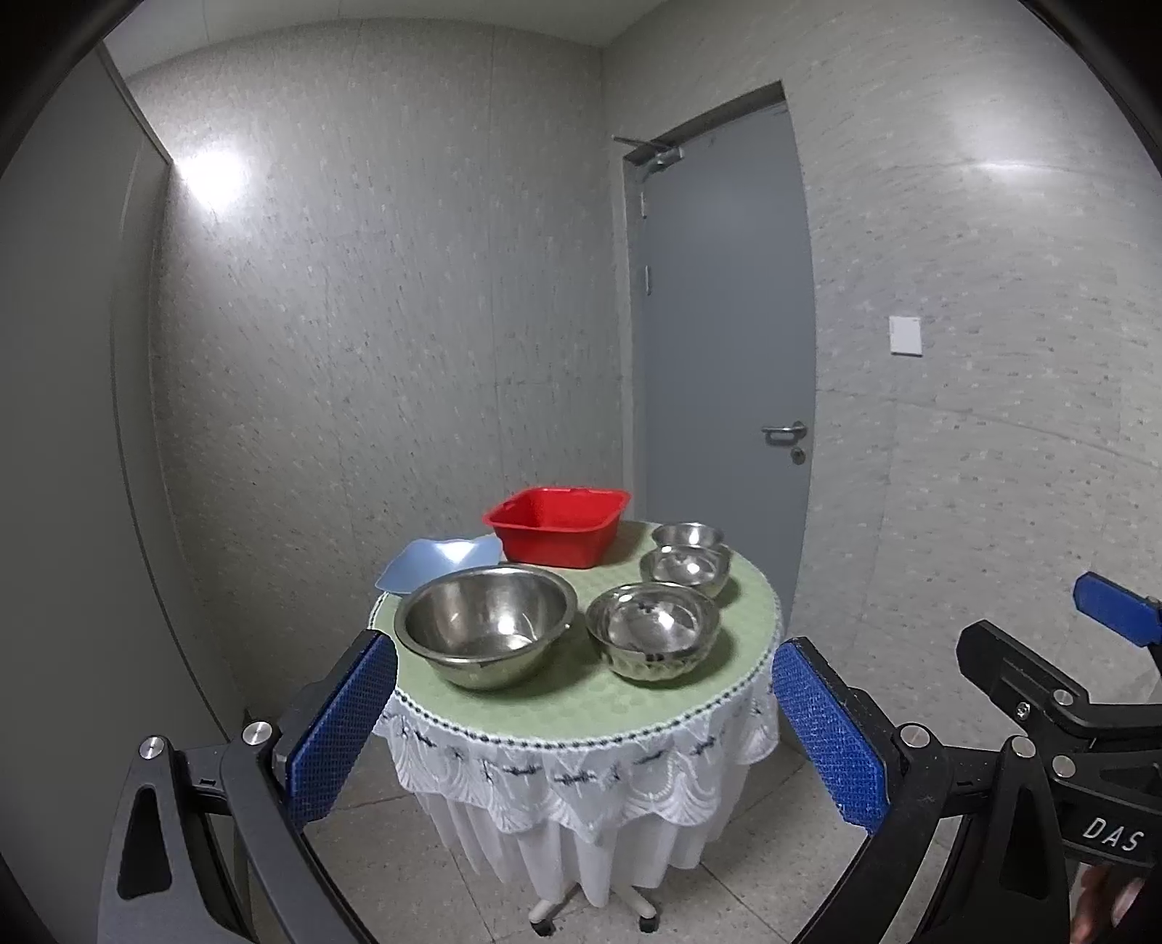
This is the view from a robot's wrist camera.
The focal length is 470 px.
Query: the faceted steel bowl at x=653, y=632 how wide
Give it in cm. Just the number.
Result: 16.3
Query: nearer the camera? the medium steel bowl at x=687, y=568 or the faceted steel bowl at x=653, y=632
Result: faceted steel bowl
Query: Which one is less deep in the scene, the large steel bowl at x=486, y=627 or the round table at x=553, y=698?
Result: round table
